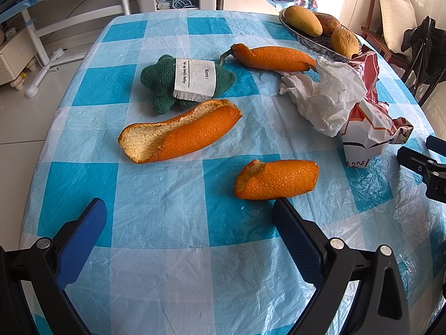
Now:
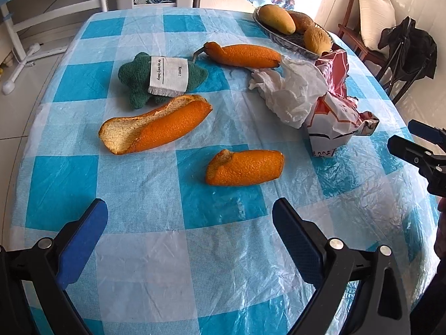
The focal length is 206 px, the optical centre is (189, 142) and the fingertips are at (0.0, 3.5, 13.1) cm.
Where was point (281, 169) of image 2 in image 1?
[315, 181]
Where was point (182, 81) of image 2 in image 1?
[209, 84]
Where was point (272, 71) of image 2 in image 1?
[303, 75]
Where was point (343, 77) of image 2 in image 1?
[374, 81]
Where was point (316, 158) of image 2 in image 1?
[350, 168]
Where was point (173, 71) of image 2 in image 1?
[200, 74]
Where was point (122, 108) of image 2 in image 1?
[145, 113]
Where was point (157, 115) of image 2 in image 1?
[183, 121]
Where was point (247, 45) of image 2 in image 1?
[276, 47]
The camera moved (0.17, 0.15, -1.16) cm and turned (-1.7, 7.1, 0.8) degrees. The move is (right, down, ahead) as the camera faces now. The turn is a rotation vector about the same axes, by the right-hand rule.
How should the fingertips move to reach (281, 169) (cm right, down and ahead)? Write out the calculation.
Same point in image 1: (315, 181)
Lens distortion: too large to triangulate
Depth: about 12.7 cm
Right of the camera: about 6.2 cm
Down from the camera: about 1.8 cm
Offset = (right, down, depth) - fingertips = (6.2, 1.8, 12.7) - (0.0, 3.5, 13.1) = (6.2, -1.7, -0.4) cm
Between the fingers? no
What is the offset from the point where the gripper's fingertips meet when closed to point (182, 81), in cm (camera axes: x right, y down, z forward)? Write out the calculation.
Same point in image 1: (209, 84)
Lens distortion: small
Corrected for the turn = (209, 84) rotated by (1.7, -7.1, -0.8) degrees = (183, 77)
Shift in y = 77 - 81 = -4 px, too small to triangulate
Depth: about 15.4 cm
Right of the camera: about -0.5 cm
Down from the camera: about -4.8 cm
Offset = (right, down, depth) - fingertips = (-0.5, -4.8, 15.4) - (0.0, 3.5, 13.1) = (-0.5, -8.3, 2.3) cm
Between the fingers? no
